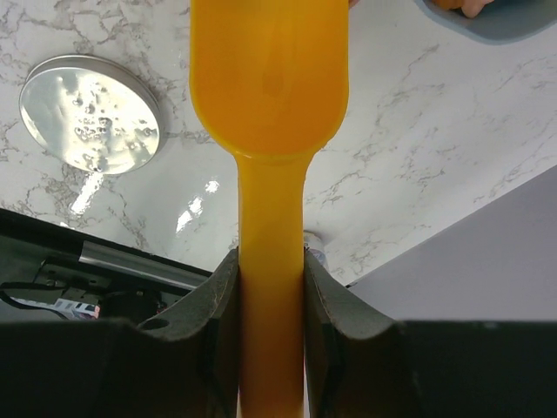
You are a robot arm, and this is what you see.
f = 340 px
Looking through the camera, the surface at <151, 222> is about 320 millimetres away.
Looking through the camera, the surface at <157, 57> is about 205 millimetres away.
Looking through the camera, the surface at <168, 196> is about 296 millimetres away.
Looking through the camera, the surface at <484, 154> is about 299 millimetres away.
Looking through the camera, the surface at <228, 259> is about 126 millimetres away.
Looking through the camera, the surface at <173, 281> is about 407 millimetres away.
